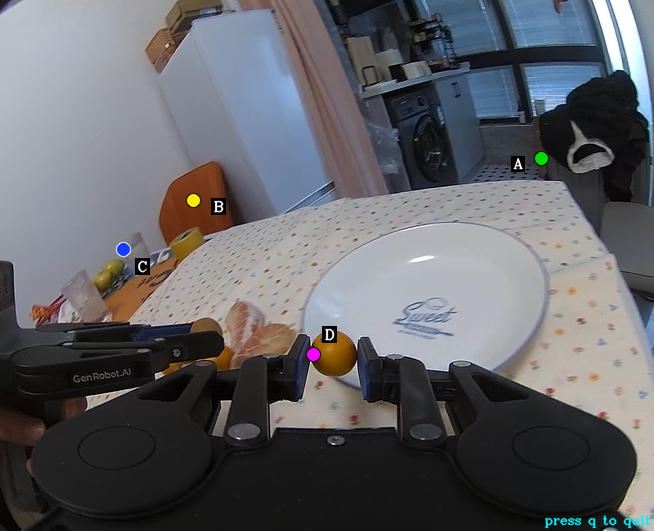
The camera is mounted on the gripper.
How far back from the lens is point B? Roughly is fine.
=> about 1.3 metres
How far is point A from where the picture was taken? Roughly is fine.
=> about 1.8 metres
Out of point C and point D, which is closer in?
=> point D
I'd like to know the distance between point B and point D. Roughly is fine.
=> about 1.3 metres
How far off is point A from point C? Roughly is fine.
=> about 2.5 metres
